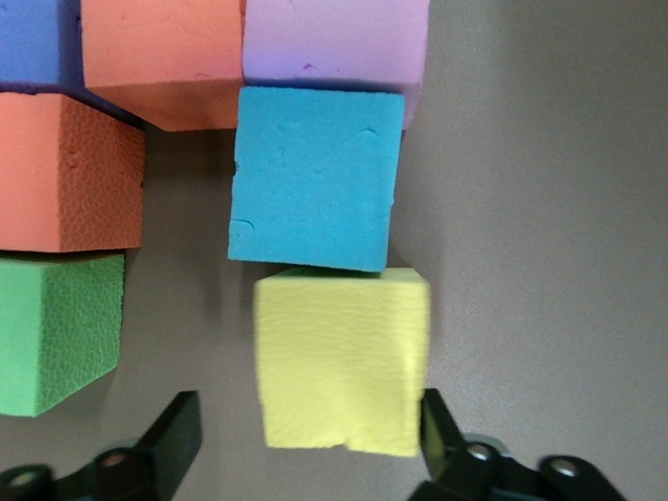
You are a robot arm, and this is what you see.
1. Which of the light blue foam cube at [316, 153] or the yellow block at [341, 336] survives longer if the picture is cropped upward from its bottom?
the light blue foam cube
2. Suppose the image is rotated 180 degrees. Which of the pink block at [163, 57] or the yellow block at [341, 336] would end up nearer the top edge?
the yellow block
